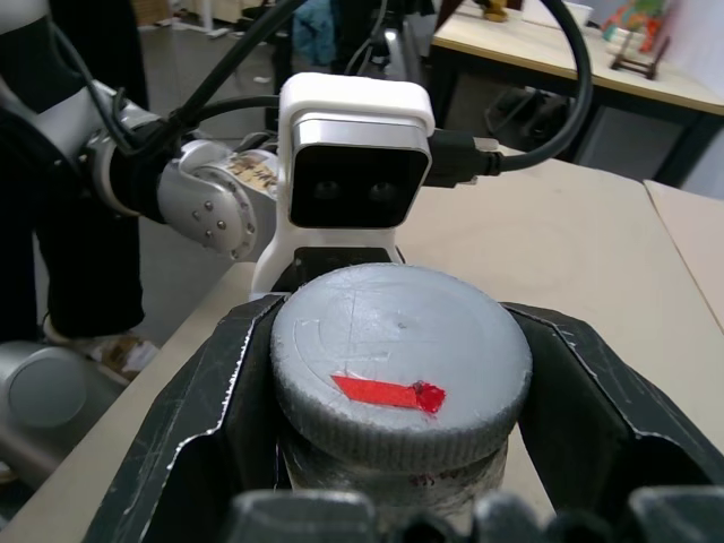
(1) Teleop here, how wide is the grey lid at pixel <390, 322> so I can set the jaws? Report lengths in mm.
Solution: 44 mm
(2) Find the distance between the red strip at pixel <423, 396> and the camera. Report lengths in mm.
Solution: 70 mm
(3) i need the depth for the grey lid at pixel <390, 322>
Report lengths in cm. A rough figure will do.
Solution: 8 cm
